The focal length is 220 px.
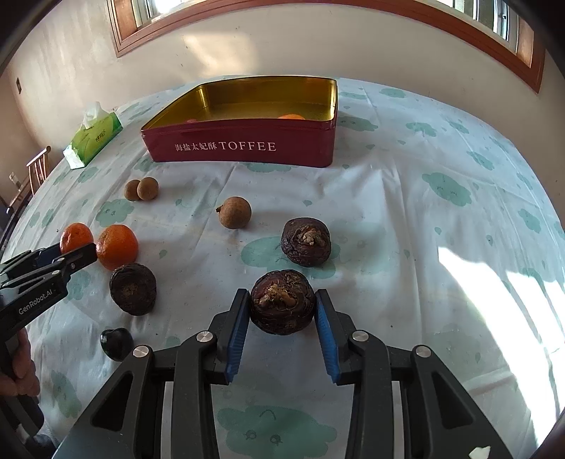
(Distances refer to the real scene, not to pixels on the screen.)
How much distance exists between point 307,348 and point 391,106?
40.2 cm

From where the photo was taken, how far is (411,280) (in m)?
0.133

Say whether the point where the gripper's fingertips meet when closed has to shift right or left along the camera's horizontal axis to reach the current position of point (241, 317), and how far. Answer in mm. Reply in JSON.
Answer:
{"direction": "left", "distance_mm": 19}

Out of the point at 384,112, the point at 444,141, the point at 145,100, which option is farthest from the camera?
the point at 145,100

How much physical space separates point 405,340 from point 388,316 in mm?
20

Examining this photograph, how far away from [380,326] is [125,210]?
0.263 metres

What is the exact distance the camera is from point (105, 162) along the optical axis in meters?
0.275

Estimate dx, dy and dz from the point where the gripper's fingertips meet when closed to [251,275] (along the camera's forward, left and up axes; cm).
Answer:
(1.9, 2.2, 1.2)

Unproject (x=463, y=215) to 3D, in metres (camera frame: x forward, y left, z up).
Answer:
(0.165, -0.187, 0.025)

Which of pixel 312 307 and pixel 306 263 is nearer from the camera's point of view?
pixel 312 307

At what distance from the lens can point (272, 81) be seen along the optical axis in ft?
0.924

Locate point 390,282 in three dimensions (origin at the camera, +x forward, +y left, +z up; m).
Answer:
(0.134, -0.075, -0.029)

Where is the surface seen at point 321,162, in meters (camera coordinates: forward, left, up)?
(0.202, -0.039, 0.076)

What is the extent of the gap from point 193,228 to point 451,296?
214mm

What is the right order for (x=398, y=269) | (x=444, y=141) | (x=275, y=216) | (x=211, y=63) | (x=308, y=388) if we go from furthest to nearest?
(x=211, y=63) > (x=444, y=141) > (x=275, y=216) > (x=398, y=269) > (x=308, y=388)

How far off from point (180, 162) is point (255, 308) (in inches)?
8.25

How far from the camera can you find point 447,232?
0.154 meters

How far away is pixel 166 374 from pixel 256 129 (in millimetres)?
197

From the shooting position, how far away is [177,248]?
0.537 ft

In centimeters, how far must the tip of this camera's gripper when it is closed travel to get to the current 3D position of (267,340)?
2.7

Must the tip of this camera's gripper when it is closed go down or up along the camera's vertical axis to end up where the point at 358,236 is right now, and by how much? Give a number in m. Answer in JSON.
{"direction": "up", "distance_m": 0.039}

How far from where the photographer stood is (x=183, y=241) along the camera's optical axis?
167mm

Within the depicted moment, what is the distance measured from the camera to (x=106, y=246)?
13.4 centimetres

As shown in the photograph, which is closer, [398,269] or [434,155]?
[398,269]

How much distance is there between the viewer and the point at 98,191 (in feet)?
0.741

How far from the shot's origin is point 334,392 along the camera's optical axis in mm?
101

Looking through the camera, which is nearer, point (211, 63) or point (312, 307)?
point (312, 307)
